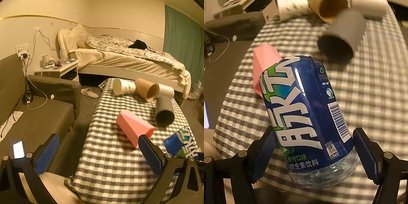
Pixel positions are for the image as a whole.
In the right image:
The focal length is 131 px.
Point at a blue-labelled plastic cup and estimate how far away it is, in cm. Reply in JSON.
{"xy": [307, 114], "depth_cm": 9.1}
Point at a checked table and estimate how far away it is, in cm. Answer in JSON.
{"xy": [379, 100], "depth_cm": 20.2}
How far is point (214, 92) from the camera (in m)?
0.516
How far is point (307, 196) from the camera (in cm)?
15.0
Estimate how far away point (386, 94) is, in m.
0.204
